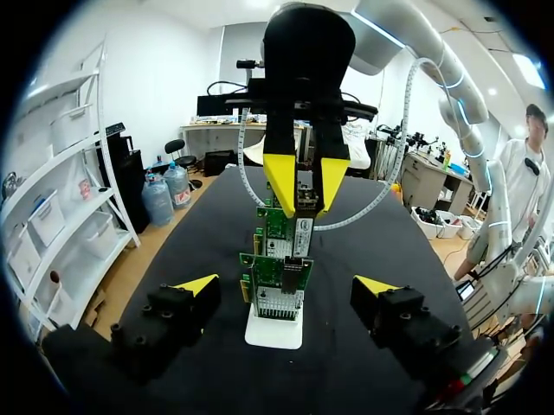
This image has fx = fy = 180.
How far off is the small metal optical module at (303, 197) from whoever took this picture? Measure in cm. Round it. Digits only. 14
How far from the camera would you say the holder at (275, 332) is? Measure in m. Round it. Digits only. 0.22
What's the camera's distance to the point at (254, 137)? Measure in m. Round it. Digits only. 2.74
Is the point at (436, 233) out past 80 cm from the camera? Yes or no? Yes
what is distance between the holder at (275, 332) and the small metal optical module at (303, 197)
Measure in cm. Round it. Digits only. 20
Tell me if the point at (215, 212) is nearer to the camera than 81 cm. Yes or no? Yes
